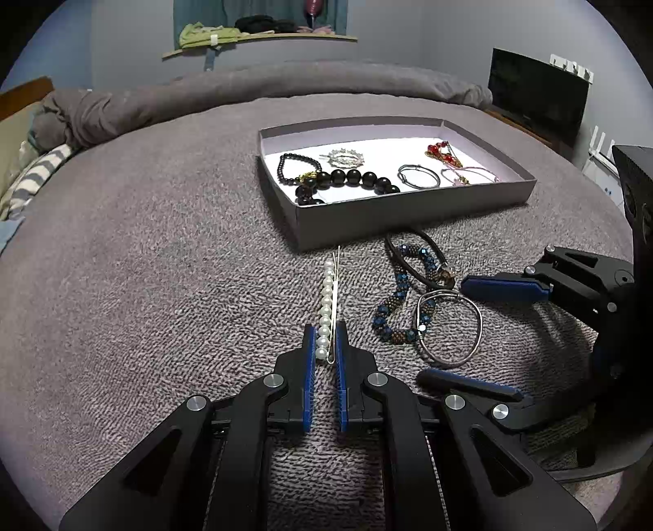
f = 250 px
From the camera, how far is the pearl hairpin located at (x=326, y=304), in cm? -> Depth: 13.8 cm.
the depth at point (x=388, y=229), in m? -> Somewhere near 0.179 m.
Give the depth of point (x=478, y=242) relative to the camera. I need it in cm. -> Approximately 17.7 cm.
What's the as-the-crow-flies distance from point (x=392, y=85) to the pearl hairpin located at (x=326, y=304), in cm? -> Close to 81.1 cm.
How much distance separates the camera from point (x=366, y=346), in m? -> Close to 0.124 m.
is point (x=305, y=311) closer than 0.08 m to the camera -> No
